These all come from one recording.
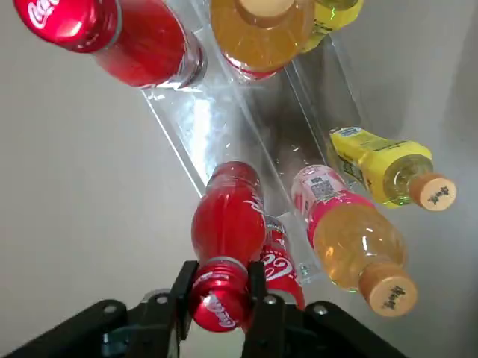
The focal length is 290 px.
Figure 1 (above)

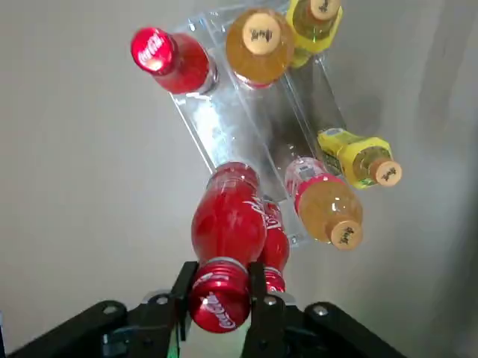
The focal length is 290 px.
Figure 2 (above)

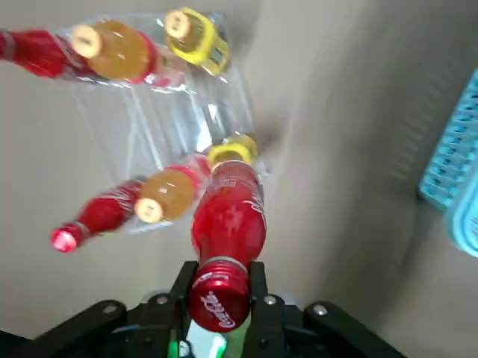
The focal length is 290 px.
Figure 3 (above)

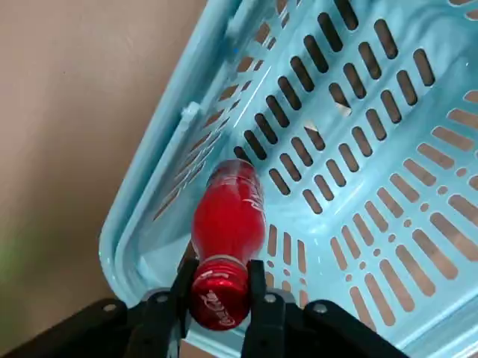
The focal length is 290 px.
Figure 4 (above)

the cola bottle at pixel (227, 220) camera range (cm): 18
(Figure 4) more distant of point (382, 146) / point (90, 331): point (382, 146)
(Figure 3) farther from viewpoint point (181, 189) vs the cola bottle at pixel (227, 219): point (181, 189)
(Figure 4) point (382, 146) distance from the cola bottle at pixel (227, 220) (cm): 22
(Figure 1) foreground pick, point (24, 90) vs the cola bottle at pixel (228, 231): cola bottle at pixel (228, 231)
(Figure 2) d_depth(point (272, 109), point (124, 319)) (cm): 41
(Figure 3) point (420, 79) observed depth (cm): 52
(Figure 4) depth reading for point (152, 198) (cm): 16
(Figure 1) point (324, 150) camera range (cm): 44
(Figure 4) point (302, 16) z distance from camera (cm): 27
